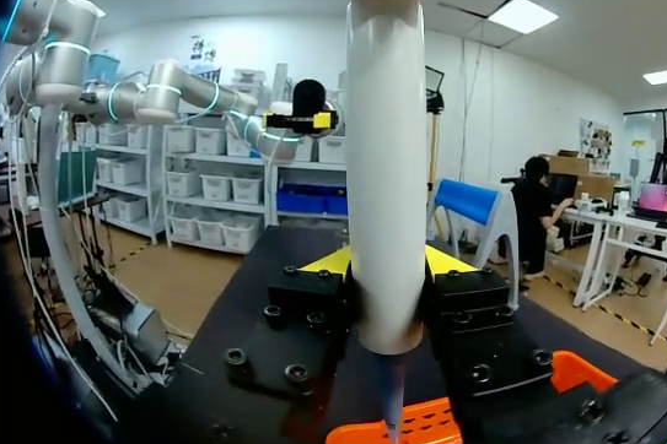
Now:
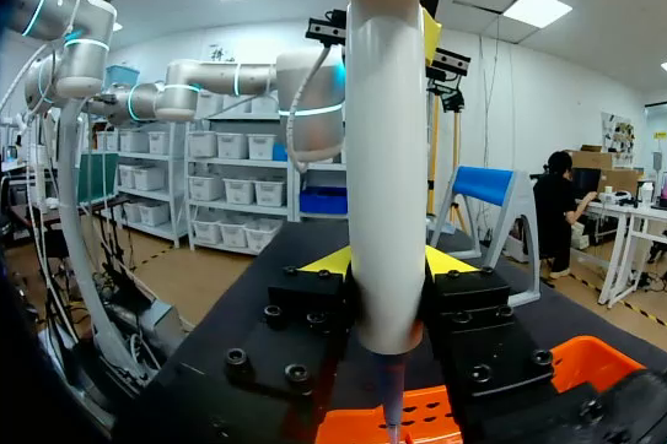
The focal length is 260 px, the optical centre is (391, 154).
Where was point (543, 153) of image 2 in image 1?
[520, 158]
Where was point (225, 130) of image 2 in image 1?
[203, 125]
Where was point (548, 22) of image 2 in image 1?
[533, 29]
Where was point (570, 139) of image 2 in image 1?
[548, 144]
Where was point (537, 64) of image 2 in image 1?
[518, 69]
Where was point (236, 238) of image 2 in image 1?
[213, 236]
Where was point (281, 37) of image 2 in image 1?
[265, 30]
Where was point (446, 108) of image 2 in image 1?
[427, 109]
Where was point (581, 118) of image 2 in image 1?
[560, 124]
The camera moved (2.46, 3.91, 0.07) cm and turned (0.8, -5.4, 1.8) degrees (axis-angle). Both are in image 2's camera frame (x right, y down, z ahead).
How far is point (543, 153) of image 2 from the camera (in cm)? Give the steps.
Match in image 1: (520, 158)
Lens distortion: too large to triangulate
Depth ≈ 303.9 cm
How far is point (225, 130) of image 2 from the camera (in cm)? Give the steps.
Match in image 1: (203, 125)
Lens distortion: too large to triangulate
Depth ≈ 244.1 cm
